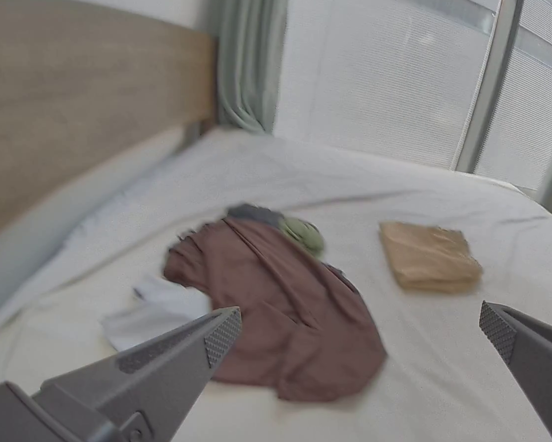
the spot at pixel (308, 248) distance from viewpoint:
59.0cm.
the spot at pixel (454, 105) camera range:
125.2cm.
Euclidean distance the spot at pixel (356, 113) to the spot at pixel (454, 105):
66.9cm.
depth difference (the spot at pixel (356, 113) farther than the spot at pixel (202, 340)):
130.5cm.
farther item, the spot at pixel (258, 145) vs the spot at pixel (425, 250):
The spot at pixel (258, 145).
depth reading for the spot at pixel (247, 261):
48.6cm.
